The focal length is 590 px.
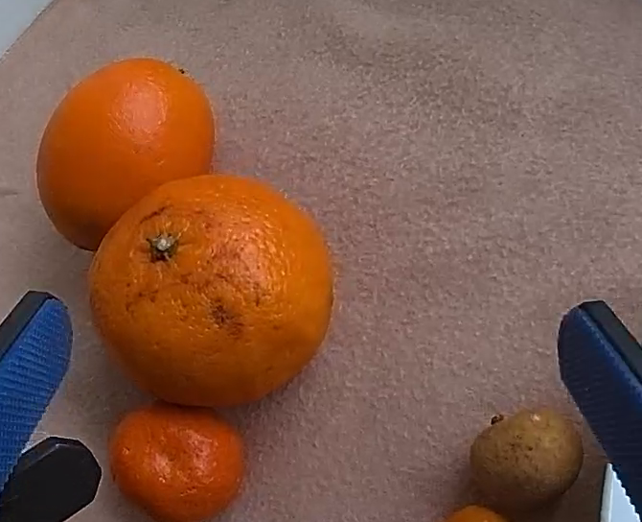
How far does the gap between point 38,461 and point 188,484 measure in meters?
0.059

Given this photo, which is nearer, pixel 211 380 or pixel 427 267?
pixel 211 380

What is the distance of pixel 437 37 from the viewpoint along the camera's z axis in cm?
22.0

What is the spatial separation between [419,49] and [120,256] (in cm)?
14.1

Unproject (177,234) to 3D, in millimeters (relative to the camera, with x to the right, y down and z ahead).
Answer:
(-39, -7, 158)

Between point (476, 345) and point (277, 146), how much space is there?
10.9 cm

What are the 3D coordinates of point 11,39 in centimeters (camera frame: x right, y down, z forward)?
(-19.1, -12.7, 30.7)

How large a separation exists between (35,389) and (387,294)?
0.391 ft

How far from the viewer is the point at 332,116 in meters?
0.223

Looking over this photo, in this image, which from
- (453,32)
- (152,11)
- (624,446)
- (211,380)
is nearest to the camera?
(624,446)

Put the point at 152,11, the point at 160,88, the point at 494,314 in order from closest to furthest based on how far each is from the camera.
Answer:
the point at 494,314
the point at 160,88
the point at 152,11

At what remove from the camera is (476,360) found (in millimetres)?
172

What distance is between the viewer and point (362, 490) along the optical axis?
0.168 metres

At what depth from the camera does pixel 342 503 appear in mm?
169

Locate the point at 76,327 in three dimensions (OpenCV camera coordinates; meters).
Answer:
(-0.096, 0.030, 0.221)

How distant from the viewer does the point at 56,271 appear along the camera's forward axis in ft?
0.778

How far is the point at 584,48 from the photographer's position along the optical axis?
7.73 inches

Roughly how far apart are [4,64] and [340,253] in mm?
248

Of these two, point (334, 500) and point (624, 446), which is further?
point (334, 500)

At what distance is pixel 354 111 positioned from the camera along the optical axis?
0.221m

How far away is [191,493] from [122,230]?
0.260 feet

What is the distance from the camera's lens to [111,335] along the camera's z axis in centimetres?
15.7

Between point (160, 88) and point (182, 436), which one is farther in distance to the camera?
point (160, 88)
